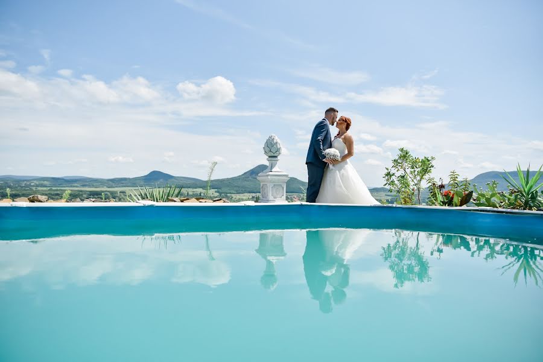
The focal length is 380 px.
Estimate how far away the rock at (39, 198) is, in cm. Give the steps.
Edge pixels: (27, 198), (48, 198)
Physical size ≈ 38.9 cm
Size in the image = 48 − 27 = 21 px
Distance = focal length × physical size / size in the image = 380 × 38.9 / 21 = 703.9 cm
